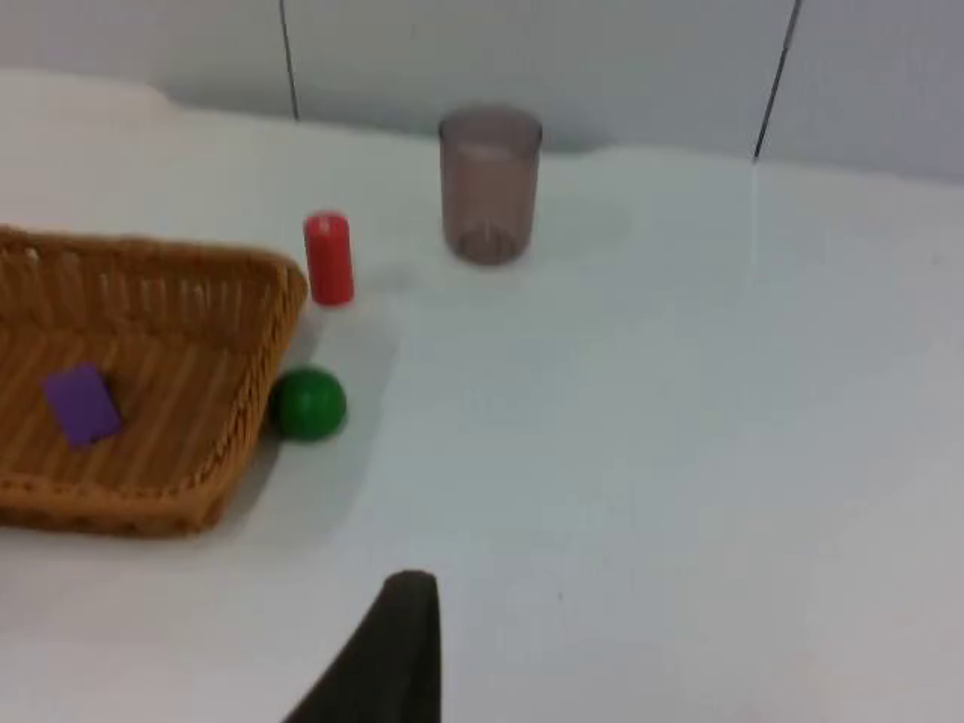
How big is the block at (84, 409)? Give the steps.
True size ≈ 4.3 cm
Endpoints: (68, 369), (97, 440)
Apparent size = √((97 − 68)² + (440 − 369)²) = 77 px
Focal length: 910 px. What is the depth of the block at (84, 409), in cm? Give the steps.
Depth = focal length × true size ÷ apparent size = 910 × 4.3 ÷ 77 = 50.8 cm
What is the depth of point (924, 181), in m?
0.76
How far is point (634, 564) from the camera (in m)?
0.47
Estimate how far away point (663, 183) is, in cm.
74.9
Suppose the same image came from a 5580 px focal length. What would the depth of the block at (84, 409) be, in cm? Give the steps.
Depth = focal length × true size ÷ apparent size = 5580 × 4.3 ÷ 77 = 311.6 cm
